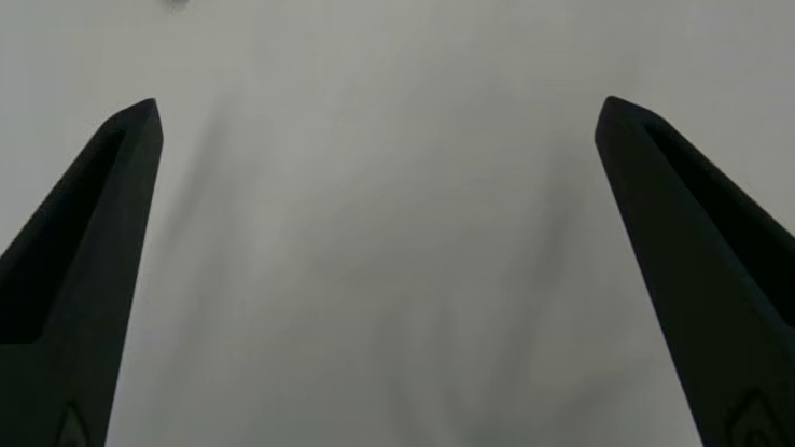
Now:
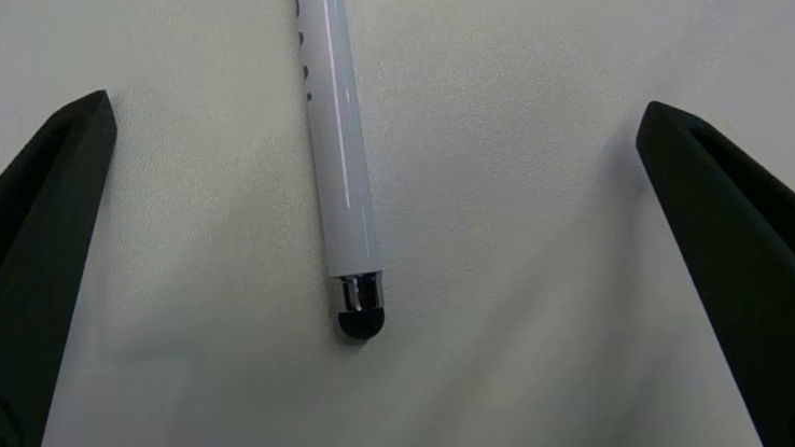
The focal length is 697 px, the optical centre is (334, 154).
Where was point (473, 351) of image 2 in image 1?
[265, 12]
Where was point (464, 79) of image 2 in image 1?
out of view
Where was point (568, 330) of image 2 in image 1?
out of view
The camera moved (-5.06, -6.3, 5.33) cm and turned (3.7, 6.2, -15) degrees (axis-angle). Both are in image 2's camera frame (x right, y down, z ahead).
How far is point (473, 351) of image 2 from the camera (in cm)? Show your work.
Match in image 1: (265, 12)
Lens distortion: small
Without the rotation = (265, 12) rotated by (-3.7, -6.2, 15) degrees = (223, 33)
Shift in y = 33 - 351 = -318 px
Pixels from centre = 33 - 154 = -121 px
Depth = (focal length × move down - pixels from centre × move ahead) / shift = (697 × (-6.3) - (-121) × 5.33) / (-318) = (-4391.1 - (-644.93)) / (-318) = -3746.17 / (-318) = 11.8 cm
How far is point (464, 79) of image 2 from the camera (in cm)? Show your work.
Match in image 1: out of view, so can't triangulate
Depth ≈ 12.4 cm
